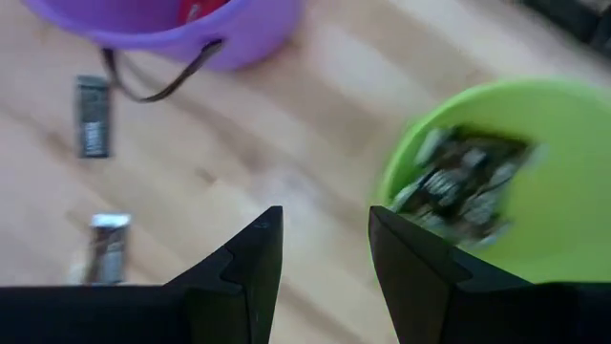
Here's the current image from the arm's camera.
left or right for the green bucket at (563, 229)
Right.
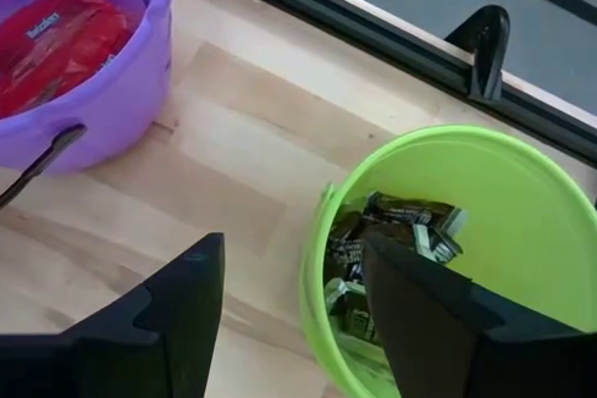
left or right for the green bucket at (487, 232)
Right.
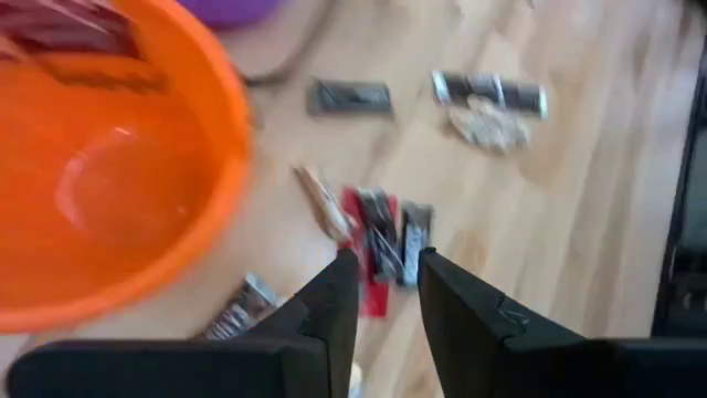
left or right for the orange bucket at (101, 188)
Left.
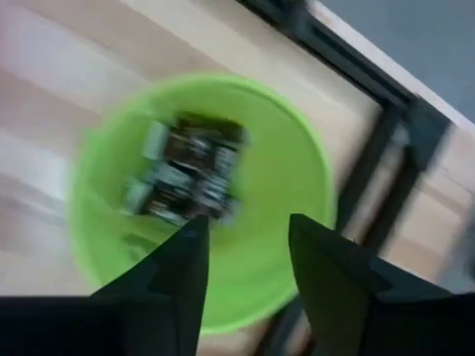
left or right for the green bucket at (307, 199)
Right.
